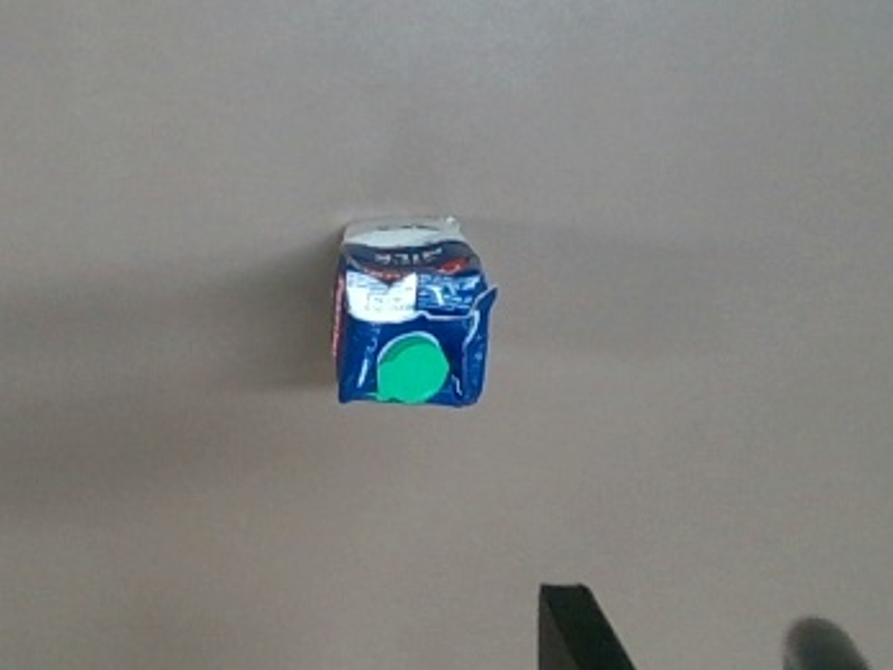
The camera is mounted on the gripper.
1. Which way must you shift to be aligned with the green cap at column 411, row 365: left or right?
Right!
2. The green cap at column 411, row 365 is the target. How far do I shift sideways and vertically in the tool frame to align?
It's 6.0 centimetres right and 3.1 centimetres down.
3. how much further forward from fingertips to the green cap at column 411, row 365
About 29.3 centimetres, forward only.
